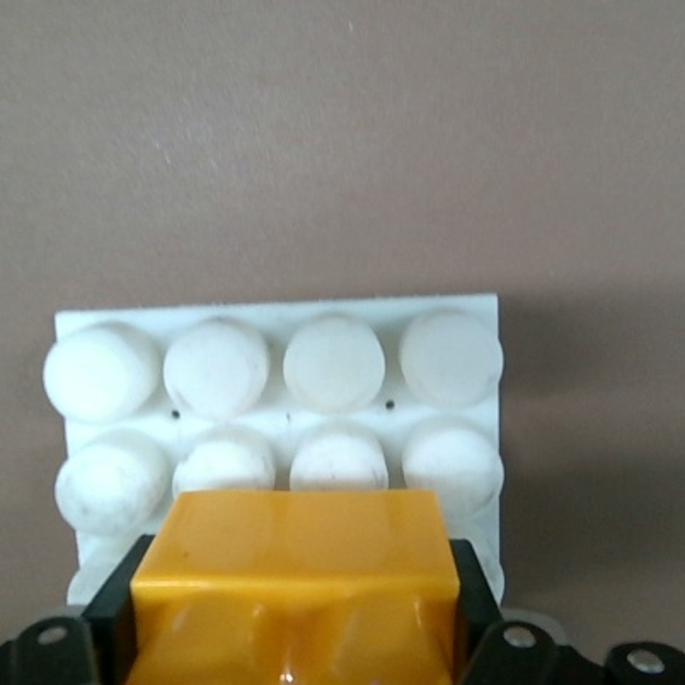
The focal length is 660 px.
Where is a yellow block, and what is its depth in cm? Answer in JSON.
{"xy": [285, 604], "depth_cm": 12.3}
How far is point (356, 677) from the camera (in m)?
0.113
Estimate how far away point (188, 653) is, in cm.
11.5
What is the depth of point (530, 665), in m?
0.104
